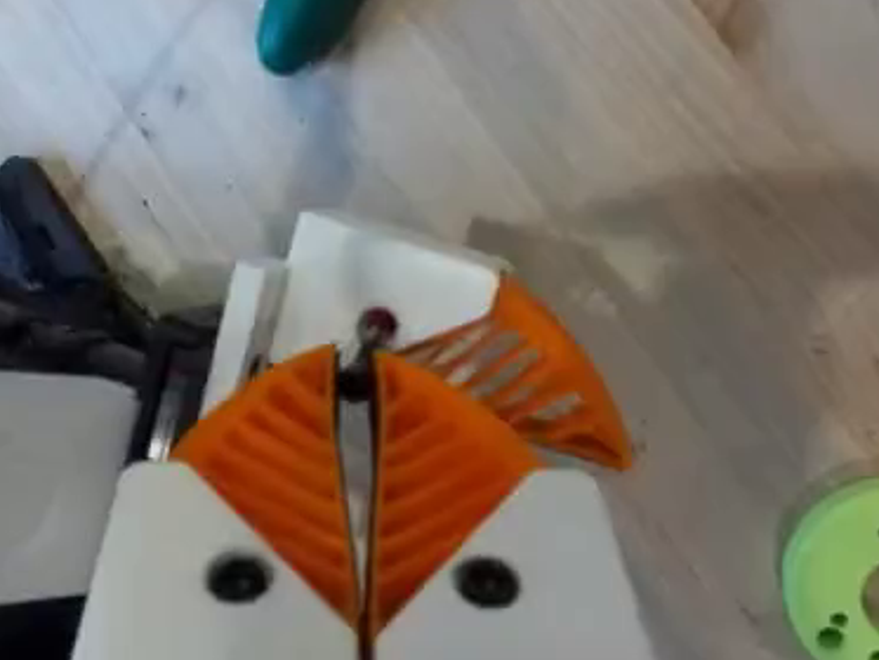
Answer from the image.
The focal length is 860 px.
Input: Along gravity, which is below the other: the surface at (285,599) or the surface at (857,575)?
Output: It's the surface at (857,575).
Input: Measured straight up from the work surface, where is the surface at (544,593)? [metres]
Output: It's 0.293 metres up.
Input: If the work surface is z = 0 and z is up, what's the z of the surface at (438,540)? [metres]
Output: It's 0.285 metres up.
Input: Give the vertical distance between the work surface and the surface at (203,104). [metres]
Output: Its height is 0.000 metres.
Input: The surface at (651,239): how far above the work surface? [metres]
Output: It's 0.000 metres up.
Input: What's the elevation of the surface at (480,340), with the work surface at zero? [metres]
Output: It's 0.174 metres up.
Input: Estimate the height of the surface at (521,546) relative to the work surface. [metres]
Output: Its height is 0.286 metres.
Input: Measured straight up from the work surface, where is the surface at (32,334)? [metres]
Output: It's 0.173 metres up.
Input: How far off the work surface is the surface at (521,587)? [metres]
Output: Its height is 0.293 metres.
